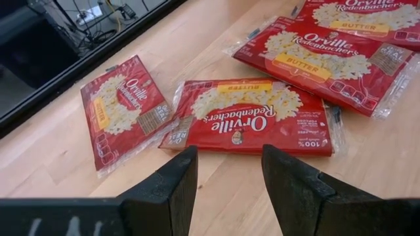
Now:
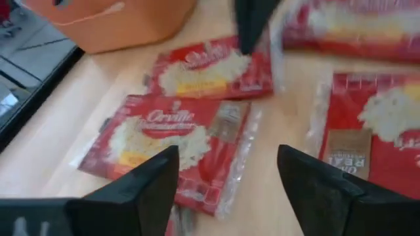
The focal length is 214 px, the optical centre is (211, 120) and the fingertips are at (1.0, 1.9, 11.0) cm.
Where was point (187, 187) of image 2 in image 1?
[347, 91]
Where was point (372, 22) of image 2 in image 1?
out of view
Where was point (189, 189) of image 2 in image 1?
[349, 92]
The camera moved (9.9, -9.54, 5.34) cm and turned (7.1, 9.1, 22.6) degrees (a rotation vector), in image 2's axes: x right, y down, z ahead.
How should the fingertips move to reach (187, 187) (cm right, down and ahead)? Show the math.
Match in image 1: (347, 91)
Lens distortion: small
Without the rotation = (347, 91) rotated by (-7.1, -9.1, -22.6) degrees = (288, 79)
Shift in y = 79 - 187 = -108 px
Pixels from centre = 79 - 120 = -41 px
Depth = (focal length * move down - pixels from centre * move ahead) / shift = (214 * (-9.54) - (-41) * 5.34) / (-108) = (-2041.56 - (-218.94)) / (-108) = -1822.62 / (-108) = 16.9 cm
Right of the camera = (x - centre x) * depth / focal length = (187 - 211) * 16.9 / 214 = -1.9 cm
Down from the camera = (y - centre y) * depth / focal length = (187 - 120) * 16.9 / 214 = 5.3 cm
Offset = (right, down, depth) - fingertips = (-1.9, 5.3, 16.9) - (1.0, 1.9, 11.0) = (-2.9, 3.4, 5.9) cm
Between the fingers? no
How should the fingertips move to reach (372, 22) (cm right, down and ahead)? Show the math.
Match in image 1: out of view, so can't triangulate
Depth ~ 20.4 cm
Right of the camera ~ 15.6 cm
Down from the camera ~ -9.5 cm
Offset = (right, down, depth) - fingertips = (15.6, -9.5, 20.4) - (1.0, 1.9, 11.0) = (14.6, -11.4, 9.4) cm
Between the fingers? no
